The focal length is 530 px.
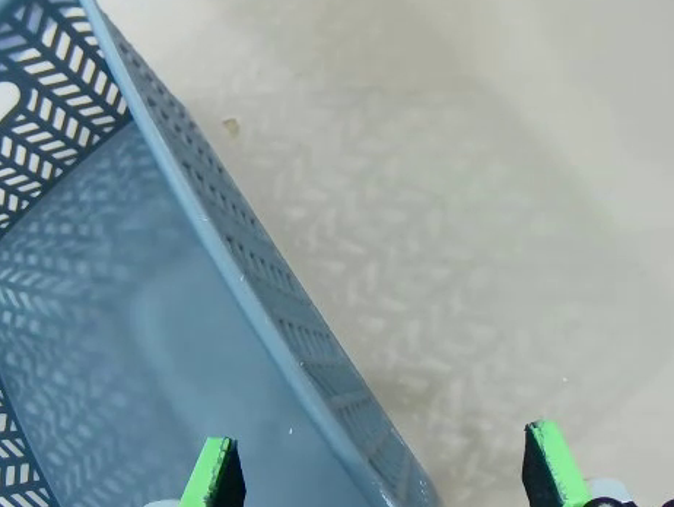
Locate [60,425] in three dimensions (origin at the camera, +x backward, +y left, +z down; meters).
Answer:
(-0.275, 0.165, 0.103)

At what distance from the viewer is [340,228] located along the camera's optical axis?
0.265 meters

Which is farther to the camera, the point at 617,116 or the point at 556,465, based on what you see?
the point at 617,116

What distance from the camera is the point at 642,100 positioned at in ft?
0.797

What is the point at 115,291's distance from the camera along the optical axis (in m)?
0.282

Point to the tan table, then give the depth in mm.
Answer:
(520,148), 253 mm

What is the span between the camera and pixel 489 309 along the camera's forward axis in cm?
24.2

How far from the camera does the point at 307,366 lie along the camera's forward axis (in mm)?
137

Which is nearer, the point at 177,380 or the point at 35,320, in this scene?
the point at 177,380

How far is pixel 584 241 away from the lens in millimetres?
238

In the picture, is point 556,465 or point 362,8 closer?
point 556,465

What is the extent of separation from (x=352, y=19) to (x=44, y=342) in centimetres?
26.7

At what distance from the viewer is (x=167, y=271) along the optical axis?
0.909 ft

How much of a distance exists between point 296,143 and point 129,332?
13.8cm

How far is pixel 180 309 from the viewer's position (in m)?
0.272

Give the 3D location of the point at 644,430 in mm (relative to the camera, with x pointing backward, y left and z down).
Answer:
(-215, -146, 86)

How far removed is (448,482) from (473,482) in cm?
1.2

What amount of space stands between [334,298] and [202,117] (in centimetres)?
13.3
